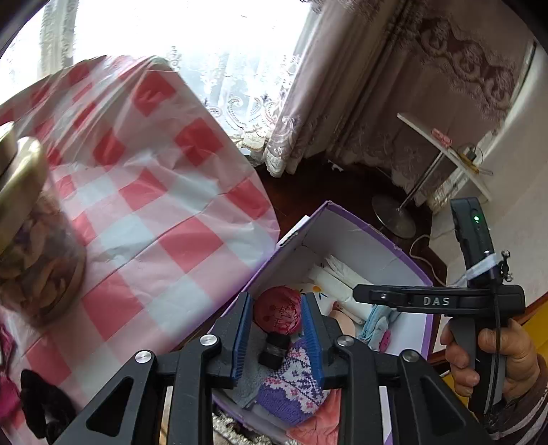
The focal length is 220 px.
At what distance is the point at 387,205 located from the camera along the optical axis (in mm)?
1475

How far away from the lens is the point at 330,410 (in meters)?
0.197

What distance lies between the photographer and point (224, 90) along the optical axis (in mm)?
813

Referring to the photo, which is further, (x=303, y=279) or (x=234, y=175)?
(x=303, y=279)

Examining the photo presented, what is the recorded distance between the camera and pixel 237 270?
0.226m

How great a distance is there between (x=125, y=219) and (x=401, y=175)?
1.817 meters

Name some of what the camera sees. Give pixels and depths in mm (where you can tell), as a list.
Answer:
- red-and-white checked cloth (164, 194): 258 mm
- gold lid (16, 195)
- red patterned ball (277, 310): 273 mm
- purple-edged box (382, 240): 321 mm
- small black cylinder (273, 351): 240 mm

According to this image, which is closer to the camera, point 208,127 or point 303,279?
point 208,127

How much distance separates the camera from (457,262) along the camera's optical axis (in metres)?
1.119

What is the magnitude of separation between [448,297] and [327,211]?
0.750 feet

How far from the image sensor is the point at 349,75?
38.84 inches

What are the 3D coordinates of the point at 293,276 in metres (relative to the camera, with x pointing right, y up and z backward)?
(0.031, -0.085, -0.340)

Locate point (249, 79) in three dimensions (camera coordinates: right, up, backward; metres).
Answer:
(-0.110, 0.646, -0.839)

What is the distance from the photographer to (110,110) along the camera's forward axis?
0.234 meters

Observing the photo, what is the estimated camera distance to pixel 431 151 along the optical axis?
1267 millimetres

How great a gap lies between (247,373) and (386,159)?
1747 mm

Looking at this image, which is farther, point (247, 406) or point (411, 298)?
point (247, 406)

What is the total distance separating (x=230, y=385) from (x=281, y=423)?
0.697 ft
